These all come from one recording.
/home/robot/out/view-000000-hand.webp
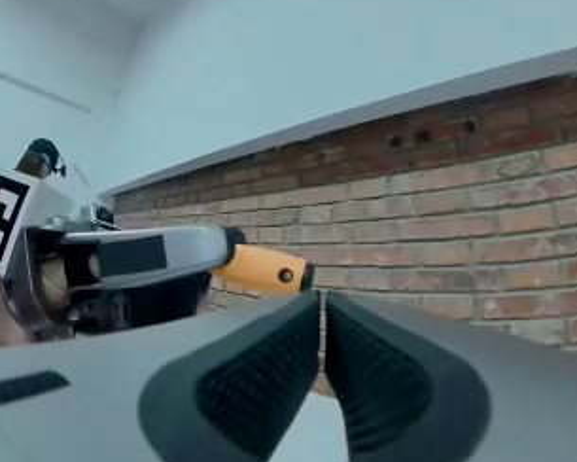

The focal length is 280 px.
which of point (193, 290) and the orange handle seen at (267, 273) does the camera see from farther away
point (193, 290)
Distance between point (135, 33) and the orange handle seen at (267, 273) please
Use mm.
3319 millimeters
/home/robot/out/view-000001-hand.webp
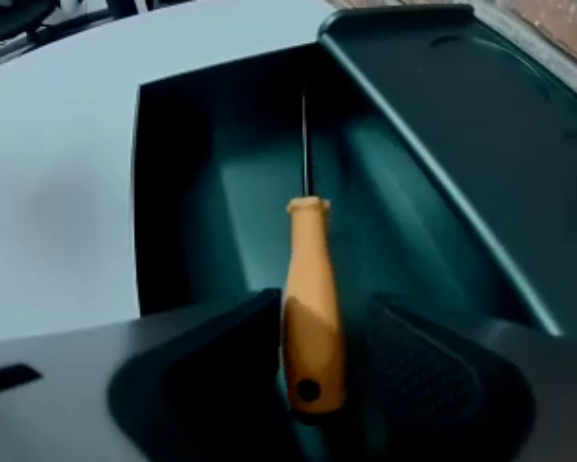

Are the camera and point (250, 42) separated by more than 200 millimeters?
yes
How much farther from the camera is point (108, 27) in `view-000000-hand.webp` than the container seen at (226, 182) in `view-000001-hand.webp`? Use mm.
1938 millimeters
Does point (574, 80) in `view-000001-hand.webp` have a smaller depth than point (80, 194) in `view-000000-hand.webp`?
yes
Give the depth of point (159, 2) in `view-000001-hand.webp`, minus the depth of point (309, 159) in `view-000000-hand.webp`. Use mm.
829 millimeters
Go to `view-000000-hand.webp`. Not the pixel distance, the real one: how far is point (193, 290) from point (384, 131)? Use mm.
677 millimeters
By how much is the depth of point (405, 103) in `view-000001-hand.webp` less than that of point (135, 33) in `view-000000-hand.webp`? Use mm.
2202 millimeters
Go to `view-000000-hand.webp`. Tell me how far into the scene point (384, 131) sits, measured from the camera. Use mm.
715 millimeters
